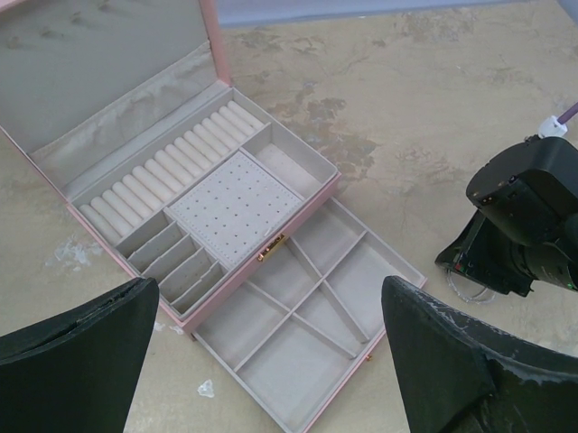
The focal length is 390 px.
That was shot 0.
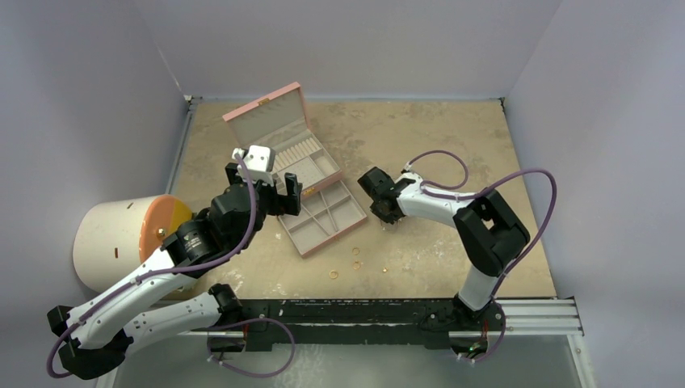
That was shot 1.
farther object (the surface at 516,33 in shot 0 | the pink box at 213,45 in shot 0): the surface at 516,33 in shot 0
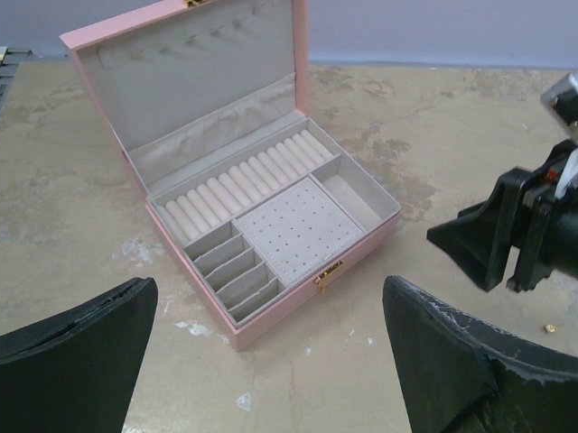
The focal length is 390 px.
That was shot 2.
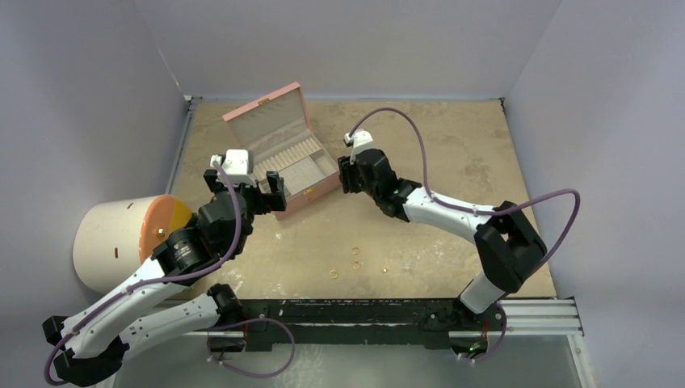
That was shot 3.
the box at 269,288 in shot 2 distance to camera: 15 inches
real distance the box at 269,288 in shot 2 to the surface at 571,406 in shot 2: 13 inches
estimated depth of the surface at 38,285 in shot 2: 17 inches
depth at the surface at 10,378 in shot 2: 3 inches
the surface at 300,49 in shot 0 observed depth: 24 inches
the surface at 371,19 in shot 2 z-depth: 26 inches
